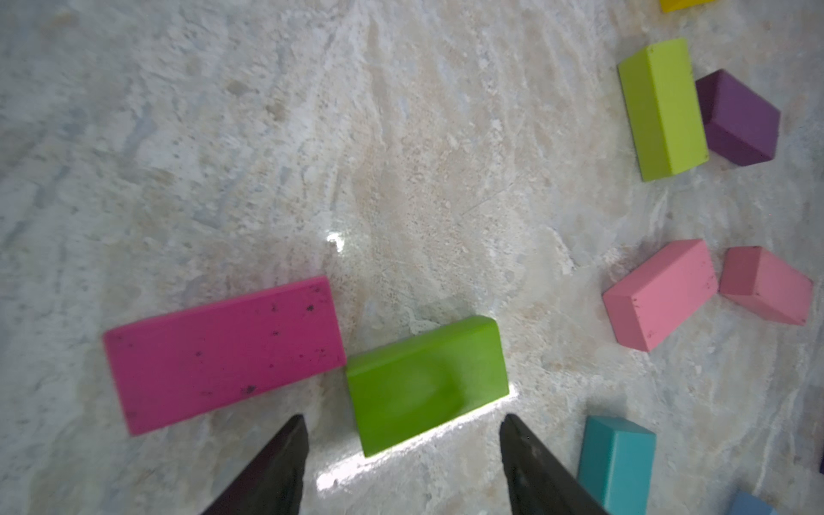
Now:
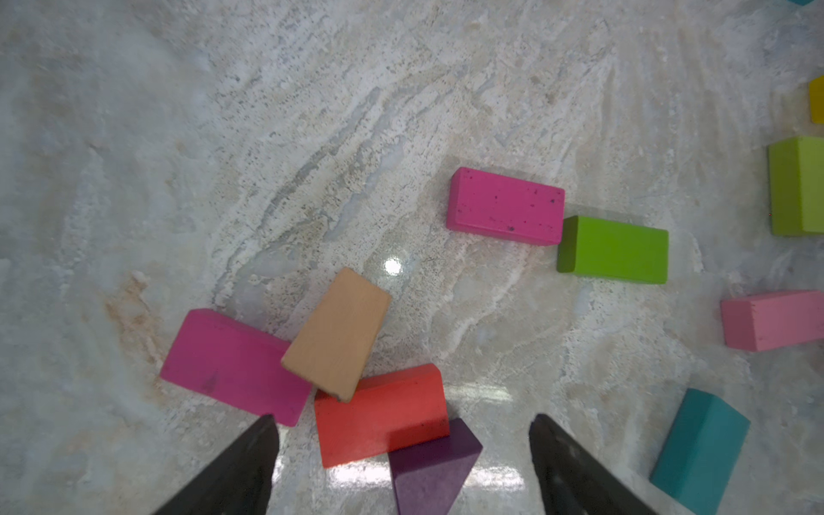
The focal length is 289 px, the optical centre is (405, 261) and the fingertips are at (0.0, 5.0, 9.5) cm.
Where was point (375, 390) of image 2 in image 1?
out of view
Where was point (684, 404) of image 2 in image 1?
[586, 438]
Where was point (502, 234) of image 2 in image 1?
[239, 400]
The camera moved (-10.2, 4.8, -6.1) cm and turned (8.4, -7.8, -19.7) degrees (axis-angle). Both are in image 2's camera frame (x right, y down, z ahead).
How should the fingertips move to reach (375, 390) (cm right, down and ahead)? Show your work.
Same point in image 1: out of view, so can't triangulate
Estimated depth ≈ 13.5 cm
Right of the camera ≈ -1.4 cm
Down from the camera ≈ 5.6 cm
Offset = (right, down, depth) - fingertips = (-1.4, 5.6, 13.5) - (0.0, 5.0, 9.5) = (-1.4, 0.6, 4.0) cm
Would the fingertips close on that exact spot? no
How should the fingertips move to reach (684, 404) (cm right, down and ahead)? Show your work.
Same point in image 1: (586, 438)
Lens distortion: small
With the camera's turn undone = (586, 438) rotated by (-8.4, 7.8, 19.7) degrees = (577, 597)
Parallax in y = 597 - 404 = 193 px
Pixels from centre = 597 - 261 = 336 px
Depth = (focal length × move down - pixels from centre × move ahead) / parallax = (289 × 4.8 - 336 × (-6.1)) / 193 = (1387.2 - (-2049.6)) / 193 = 3436.8 / 193 = 17.8 cm
Right of the camera ≈ 17.3 cm
Down from the camera ≈ 8.2 cm
Offset = (right, down, depth) - fingertips = (17.3, 8.2, 17.8) - (0.0, 5.0, 9.5) = (17.3, 3.2, 8.3) cm
Would the fingertips close on that exact spot? no
